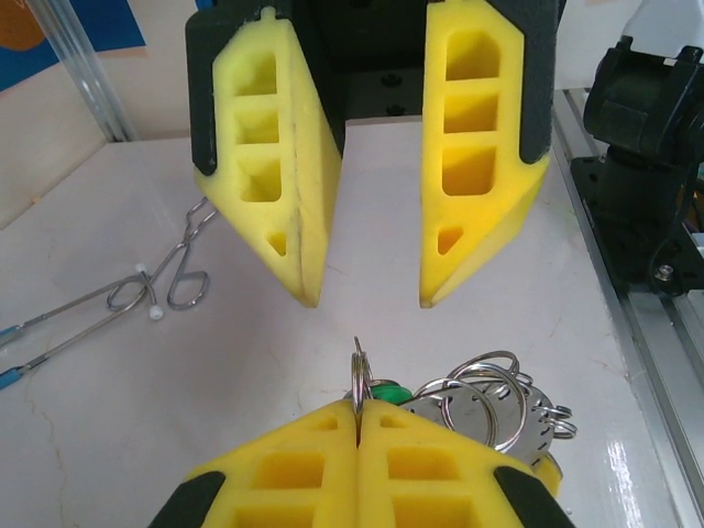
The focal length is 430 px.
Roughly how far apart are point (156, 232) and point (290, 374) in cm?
28.3

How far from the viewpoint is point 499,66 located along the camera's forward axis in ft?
0.290

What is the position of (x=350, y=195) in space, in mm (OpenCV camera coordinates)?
(-3, -79, 504)

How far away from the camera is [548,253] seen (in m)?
0.386

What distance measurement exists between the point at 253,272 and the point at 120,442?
0.183 meters

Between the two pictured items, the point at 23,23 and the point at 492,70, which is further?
the point at 23,23

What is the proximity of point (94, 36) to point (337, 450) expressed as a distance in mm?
861

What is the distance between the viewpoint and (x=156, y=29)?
678mm

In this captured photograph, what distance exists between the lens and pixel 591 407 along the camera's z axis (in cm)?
27.7

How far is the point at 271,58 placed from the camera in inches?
3.84

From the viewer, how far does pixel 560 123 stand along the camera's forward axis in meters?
0.557

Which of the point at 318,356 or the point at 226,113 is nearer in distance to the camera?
the point at 226,113

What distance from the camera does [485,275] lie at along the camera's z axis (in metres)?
0.378

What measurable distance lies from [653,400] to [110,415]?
384 millimetres

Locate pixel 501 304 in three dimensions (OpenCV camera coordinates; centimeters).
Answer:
(12.1, 3.3, 35.1)

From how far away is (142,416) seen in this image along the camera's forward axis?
0.323 metres

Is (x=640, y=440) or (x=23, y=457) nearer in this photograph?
(x=640, y=440)
